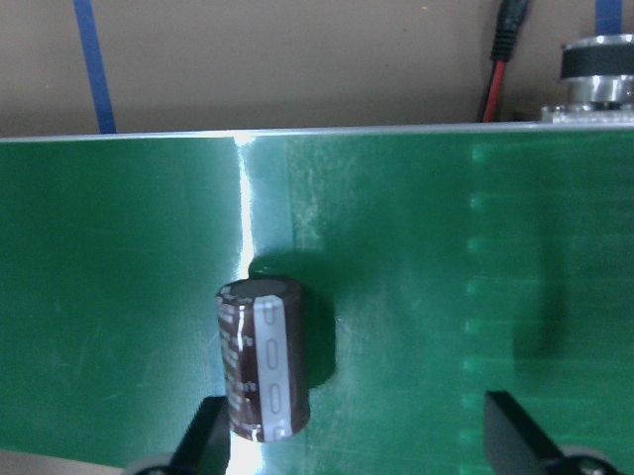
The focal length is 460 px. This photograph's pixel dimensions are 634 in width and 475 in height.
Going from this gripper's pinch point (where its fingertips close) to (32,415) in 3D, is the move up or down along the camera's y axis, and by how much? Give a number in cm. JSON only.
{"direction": "down", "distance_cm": 2.6}

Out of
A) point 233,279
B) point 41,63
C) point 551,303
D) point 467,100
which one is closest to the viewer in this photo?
point 551,303

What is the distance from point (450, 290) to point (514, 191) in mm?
40

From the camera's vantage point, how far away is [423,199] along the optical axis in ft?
0.51

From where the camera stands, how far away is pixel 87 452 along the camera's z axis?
0.21m

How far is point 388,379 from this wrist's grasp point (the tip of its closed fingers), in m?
0.02

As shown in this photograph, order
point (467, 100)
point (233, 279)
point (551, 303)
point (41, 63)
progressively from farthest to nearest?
point (41, 63) → point (467, 100) → point (233, 279) → point (551, 303)

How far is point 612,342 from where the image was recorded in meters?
0.15

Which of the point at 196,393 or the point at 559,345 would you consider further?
the point at 196,393

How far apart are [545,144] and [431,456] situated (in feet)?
0.40

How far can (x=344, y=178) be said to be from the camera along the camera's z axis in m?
0.16

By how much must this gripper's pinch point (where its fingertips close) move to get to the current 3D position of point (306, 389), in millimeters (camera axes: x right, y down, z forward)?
(-17, -2, 10)

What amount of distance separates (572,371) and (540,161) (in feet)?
0.24

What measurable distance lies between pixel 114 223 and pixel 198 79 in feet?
0.30

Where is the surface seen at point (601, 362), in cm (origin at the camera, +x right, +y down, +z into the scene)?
(9.5, 4.4, 15.5)

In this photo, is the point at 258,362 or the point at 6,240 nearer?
the point at 258,362

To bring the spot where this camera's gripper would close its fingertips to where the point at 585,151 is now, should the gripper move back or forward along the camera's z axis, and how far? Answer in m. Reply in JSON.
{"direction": "back", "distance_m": 0.018}

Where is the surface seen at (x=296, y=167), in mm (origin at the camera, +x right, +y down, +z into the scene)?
(-9, -24, 163)

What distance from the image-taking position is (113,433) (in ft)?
0.68

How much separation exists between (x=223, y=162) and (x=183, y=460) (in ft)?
0.33

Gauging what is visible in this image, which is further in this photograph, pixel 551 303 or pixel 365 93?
pixel 365 93

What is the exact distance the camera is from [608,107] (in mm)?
155

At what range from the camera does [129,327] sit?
0.19m

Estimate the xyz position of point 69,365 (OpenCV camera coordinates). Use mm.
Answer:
(-113, 59, 204)

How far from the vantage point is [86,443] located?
212mm

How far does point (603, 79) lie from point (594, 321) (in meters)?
0.08

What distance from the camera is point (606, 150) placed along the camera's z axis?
0.14m
